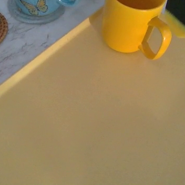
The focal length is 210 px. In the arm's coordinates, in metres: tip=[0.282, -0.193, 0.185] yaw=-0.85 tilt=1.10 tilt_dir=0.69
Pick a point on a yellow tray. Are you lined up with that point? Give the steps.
Yellow tray: at (85, 118)
Spot straight below the gripper: (86, 175)
Error right in the image: about -0.004 m
Error up in the image: about 0.068 m
Image right, in the arm's axes = (cos(yaw), sin(yaw)) = (cos(-0.85), sin(-0.85)) = (0.660, -0.751)
Image up, in the arm's axes = (-sin(yaw), cos(yaw)) = (0.751, 0.660)
Move = error right * image right + error up * image up = -0.004 * (0.660, -0.751) + 0.068 * (0.751, 0.660) = (0.048, 0.048) m
Target = tip + move = (0.282, -0.193) + (0.048, 0.048) = (0.330, -0.145) m
Distance to move = sqrt(0.048^2 + 0.048^2) = 0.068 m
Lined up (within 0.02 m)? 0.068 >= 0.02, so no
